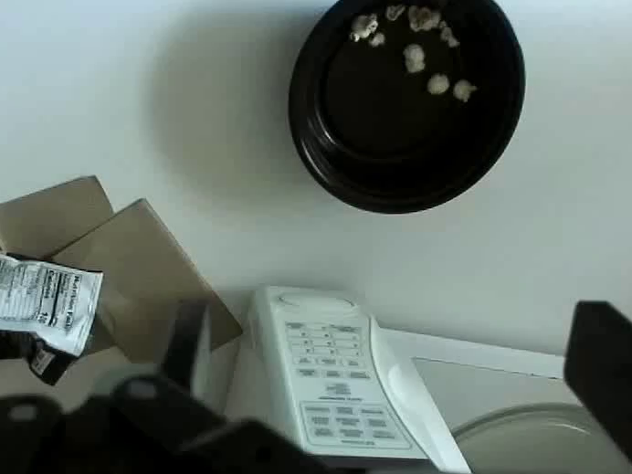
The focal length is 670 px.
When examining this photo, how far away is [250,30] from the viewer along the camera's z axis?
20.69 inches

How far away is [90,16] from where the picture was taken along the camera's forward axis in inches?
19.76

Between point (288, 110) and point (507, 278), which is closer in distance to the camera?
point (288, 110)

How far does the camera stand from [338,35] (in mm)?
517

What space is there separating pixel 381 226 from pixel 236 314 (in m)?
0.156

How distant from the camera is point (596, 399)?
15.2 centimetres

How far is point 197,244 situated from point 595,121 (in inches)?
14.19

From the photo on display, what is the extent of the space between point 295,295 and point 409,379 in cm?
14.2

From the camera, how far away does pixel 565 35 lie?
568 mm

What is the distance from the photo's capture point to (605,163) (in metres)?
0.620

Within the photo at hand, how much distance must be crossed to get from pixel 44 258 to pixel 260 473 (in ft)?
1.720

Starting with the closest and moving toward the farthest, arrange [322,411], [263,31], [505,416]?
[322,411] < [263,31] < [505,416]

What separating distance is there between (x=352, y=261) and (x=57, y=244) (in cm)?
26.2

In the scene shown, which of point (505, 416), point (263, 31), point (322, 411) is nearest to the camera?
point (322, 411)

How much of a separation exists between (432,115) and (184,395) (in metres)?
0.489

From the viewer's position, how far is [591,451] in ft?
2.239

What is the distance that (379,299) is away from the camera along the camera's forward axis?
2.102ft

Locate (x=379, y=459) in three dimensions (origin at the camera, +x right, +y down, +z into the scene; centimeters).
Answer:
(3.8, 13.5, 40.5)

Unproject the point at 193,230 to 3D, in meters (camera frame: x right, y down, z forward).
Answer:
(-0.108, -0.006, 0.581)

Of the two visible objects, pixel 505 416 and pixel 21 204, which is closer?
pixel 21 204

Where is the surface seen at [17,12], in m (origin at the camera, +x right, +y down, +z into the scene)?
(-0.224, -0.169, 0.491)

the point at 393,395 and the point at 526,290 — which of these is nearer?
the point at 393,395

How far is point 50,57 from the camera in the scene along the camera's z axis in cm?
50.7
